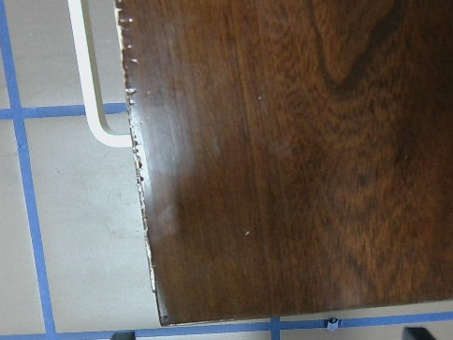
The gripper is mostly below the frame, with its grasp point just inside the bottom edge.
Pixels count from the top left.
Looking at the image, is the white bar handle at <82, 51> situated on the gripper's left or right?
Left, no doubt.
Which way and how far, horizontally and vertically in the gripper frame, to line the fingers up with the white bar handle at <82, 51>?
Go 10.3 centimeters left and 12.4 centimeters up.
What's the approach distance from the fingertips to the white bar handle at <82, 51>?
Around 11.2 centimeters forward.
